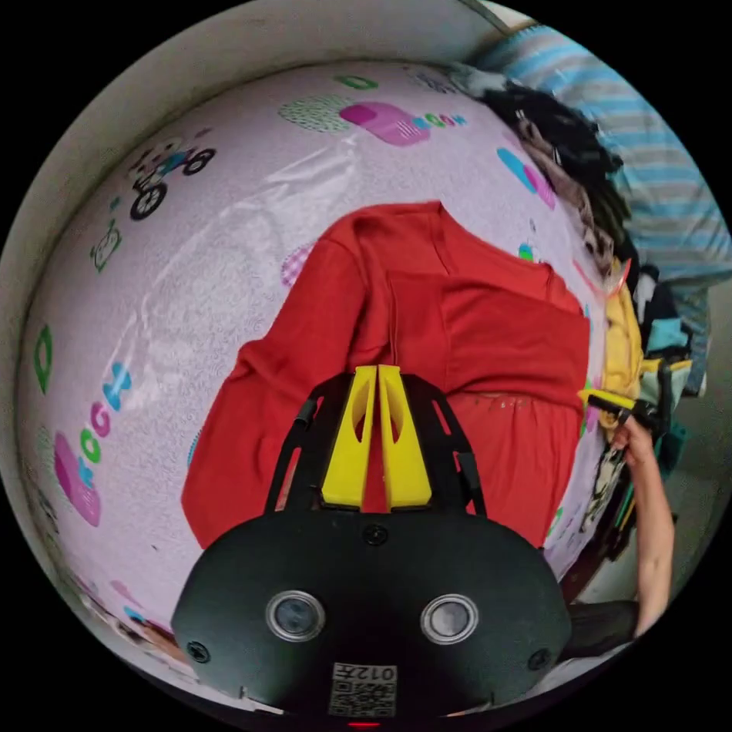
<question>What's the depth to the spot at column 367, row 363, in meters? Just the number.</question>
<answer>0.157</answer>
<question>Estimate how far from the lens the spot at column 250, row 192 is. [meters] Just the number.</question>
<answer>0.145</answer>
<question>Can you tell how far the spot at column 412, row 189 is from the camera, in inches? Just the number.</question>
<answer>7.3</answer>
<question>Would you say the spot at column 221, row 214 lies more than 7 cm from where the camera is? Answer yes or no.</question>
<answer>yes</answer>
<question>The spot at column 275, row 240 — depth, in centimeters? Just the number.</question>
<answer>15.3</answer>
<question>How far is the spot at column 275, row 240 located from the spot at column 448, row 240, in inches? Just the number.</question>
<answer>6.6</answer>
